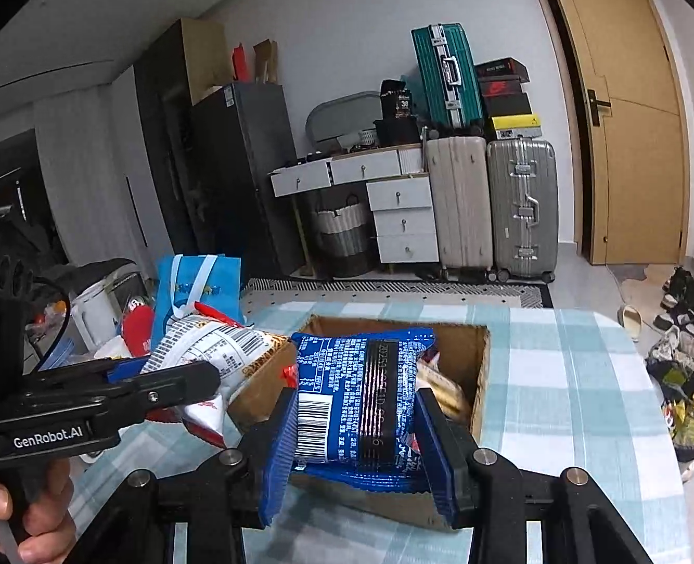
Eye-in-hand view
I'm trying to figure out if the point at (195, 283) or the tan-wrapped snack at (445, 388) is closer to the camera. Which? I'd say the tan-wrapped snack at (445, 388).
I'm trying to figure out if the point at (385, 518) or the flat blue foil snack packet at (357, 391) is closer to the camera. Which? I'd say the flat blue foil snack packet at (357, 391).
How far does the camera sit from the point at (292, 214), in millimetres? Depth: 2319 millimetres.
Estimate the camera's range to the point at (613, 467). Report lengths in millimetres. I'd estimate 186 millimetres.
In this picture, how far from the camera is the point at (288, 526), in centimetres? The camera is 22.5 centimetres from the point at (288, 526).
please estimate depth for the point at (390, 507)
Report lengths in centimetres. Depth: 20.4 centimetres.
